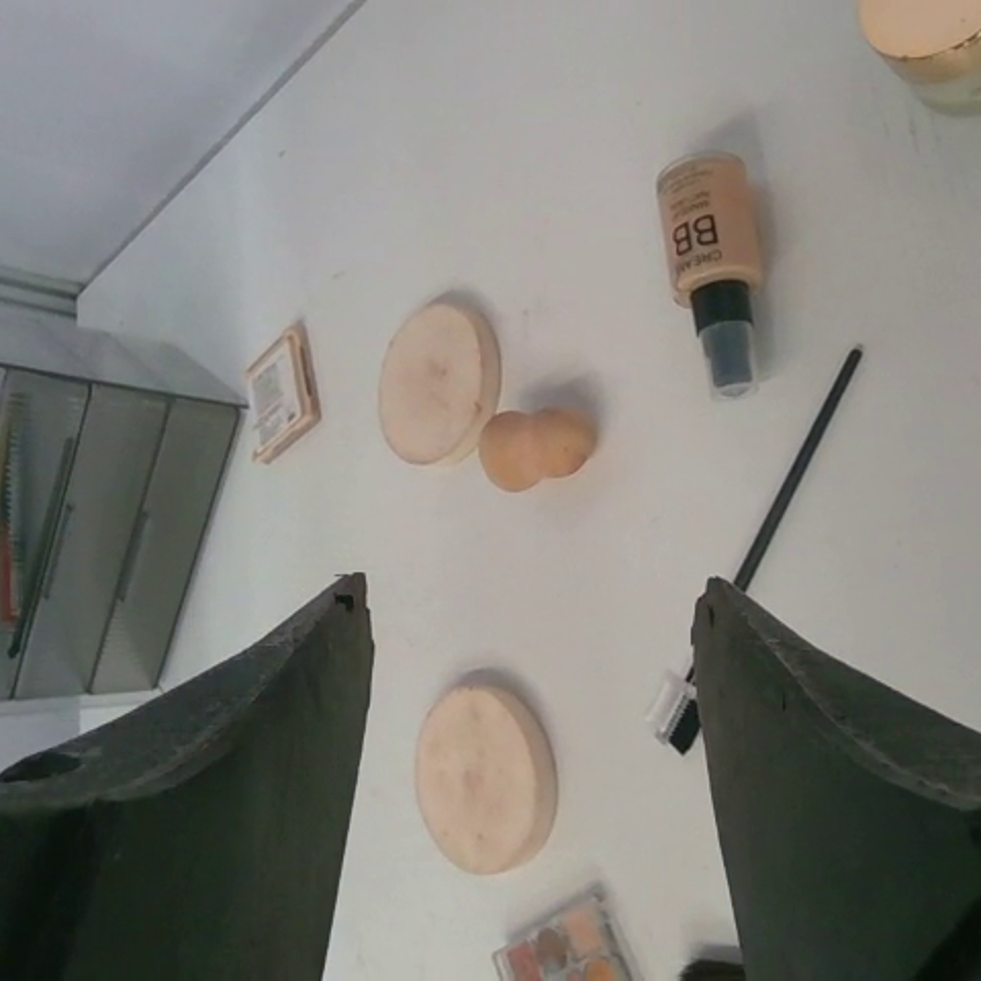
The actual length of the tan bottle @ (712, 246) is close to 9.6 cm.
